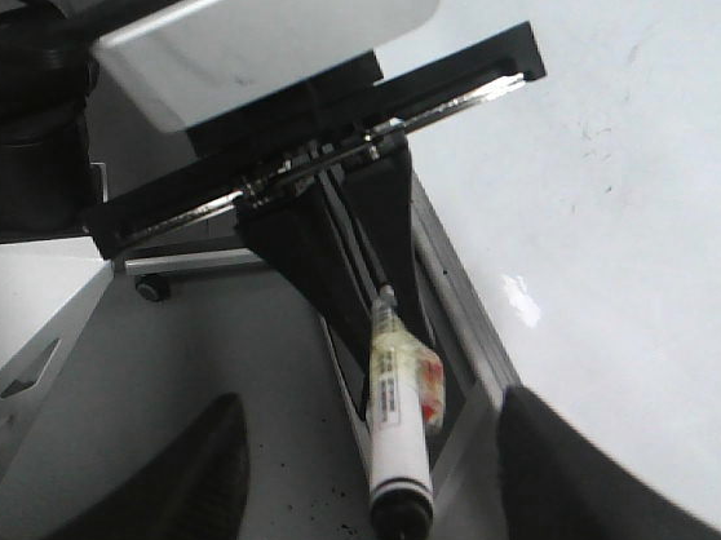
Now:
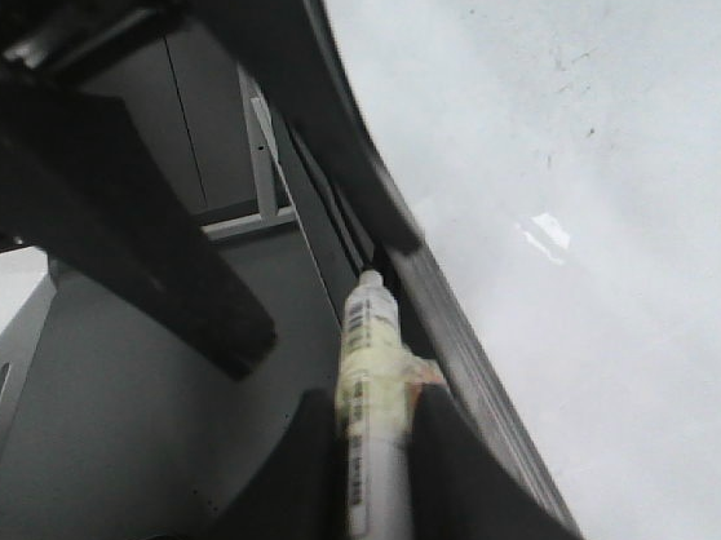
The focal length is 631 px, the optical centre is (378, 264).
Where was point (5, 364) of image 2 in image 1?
[55, 340]
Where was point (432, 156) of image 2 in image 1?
[471, 197]
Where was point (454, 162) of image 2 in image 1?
[490, 202]
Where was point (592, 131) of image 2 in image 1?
[610, 188]
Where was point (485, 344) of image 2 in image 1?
[509, 350]
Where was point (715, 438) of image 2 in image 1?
[695, 431]
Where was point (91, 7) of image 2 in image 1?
moved
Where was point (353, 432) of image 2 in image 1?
moved
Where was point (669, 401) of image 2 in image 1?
[661, 401]
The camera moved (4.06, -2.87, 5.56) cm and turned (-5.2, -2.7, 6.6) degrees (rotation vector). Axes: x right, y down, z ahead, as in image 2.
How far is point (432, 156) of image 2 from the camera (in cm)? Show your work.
Match in image 1: (471, 197)
Lens distortion: small
Corrected for the turn = (471, 197) rotated by (5.2, 2.7, -6.6) degrees = (491, 125)
Shift in x = 491 - 432 = 59 px
Pixels from centre = 491 - 378 = 113 px
Depth = (focal length · move right - pixels from centre · move ahead) / shift = (631 · 4.06 - 113 · 5.56) / 59 = (2561.86 - 628.28) / 59 = 1933.58 / 59 = 32.8 cm
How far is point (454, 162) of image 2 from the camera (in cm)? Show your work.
Match in image 1: (490, 202)
Lens distortion: small
Corrected for the turn = (490, 202) rotated by (5.2, 2.7, -6.6) degrees = (511, 128)
Shift in x = 511 - 454 = 57 px
Pixels from centre = 511 - 378 = 133 px
Depth = (focal length · move right - pixels from centre · move ahead) / shift = (631 · 4.06 - 133 · 5.56) / 57 = (2561.86 - 739.48) / 57 = 1822.38 / 57 = 32.0 cm
